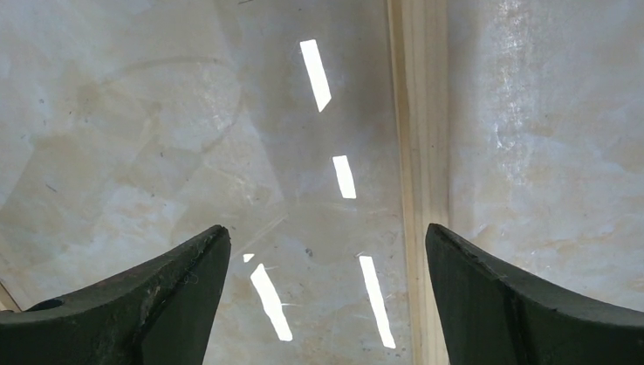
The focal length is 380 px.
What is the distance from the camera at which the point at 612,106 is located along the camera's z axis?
141 millimetres

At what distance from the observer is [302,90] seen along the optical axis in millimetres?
165

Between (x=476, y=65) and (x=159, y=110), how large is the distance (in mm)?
145

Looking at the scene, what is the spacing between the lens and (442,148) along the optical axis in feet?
0.541

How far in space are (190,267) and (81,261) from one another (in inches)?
7.54

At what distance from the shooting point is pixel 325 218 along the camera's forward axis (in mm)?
197

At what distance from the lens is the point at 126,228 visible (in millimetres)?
230

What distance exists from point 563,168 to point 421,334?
12.7 centimetres

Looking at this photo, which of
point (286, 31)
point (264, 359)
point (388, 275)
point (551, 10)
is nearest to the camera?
point (551, 10)

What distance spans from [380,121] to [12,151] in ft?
0.681

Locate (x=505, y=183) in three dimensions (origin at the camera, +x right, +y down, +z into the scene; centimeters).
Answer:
(8.3, 0.1, 16.7)

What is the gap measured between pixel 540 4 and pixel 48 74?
0.220m

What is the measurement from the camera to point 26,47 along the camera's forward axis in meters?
0.183

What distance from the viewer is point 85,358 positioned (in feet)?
0.211

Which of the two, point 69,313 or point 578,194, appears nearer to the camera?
point 69,313

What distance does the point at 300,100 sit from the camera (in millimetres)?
168

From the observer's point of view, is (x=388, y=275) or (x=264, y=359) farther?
(x=264, y=359)

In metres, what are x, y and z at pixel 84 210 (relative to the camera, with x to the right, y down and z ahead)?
(-0.142, 0.016, 0.230)

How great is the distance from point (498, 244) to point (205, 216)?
155 millimetres

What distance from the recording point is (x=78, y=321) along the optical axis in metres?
0.063

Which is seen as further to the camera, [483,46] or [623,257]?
[623,257]

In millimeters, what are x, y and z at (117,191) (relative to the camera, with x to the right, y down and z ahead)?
(-115, 5, 217)

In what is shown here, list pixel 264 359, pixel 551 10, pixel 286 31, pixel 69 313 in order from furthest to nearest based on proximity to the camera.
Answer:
pixel 264 359
pixel 286 31
pixel 551 10
pixel 69 313
